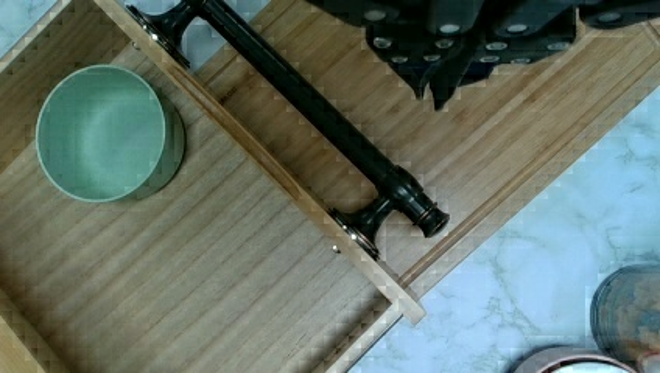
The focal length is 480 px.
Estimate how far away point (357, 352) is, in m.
0.33
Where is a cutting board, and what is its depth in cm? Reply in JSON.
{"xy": [498, 156], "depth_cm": 42.6}
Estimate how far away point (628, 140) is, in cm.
42.9
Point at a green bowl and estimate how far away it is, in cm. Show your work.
Pixel: (105, 132)
Edge pixels: (111, 66), (111, 201)
Size in the image = 201 − 66 = 135 px
Actual size ≈ 11.6 cm
Distance = focal length × actual size ÷ size in the image = 480 × 11.6 ÷ 135 = 41.2 cm
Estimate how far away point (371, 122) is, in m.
0.44
